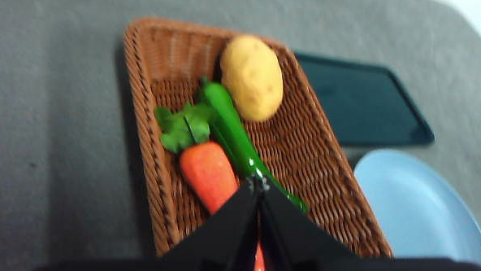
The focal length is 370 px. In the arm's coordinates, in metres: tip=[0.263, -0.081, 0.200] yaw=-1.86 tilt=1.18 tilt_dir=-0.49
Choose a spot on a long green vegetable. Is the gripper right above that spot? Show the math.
Long green vegetable: at (233, 129)
Going straight down, the gripper lands: below the image
Offset right in the image ≈ 0.043 m
Offset up in the image ≈ 0.161 m
Image right, in the arm's axes = (cos(yaw), sin(yaw)) = (cos(-1.86), sin(-1.86)) = (-0.285, -0.958)
Image up, in the arm's axes = (-sin(yaw), cos(yaw)) = (0.958, -0.285)
Move = offset right × image right + offset up × image up = 0.043 × (-0.285, -0.958) + 0.161 × (0.958, -0.285) = (0.142, -0.087) m
Target = tip + move = (0.263, -0.081) + (0.142, -0.087) = (0.405, -0.168) m
Distance to move = √(0.142² + (-0.087)²) = 0.167 m
Lined up (within 0.02 m)? 0.167 ≥ 0.02, so no
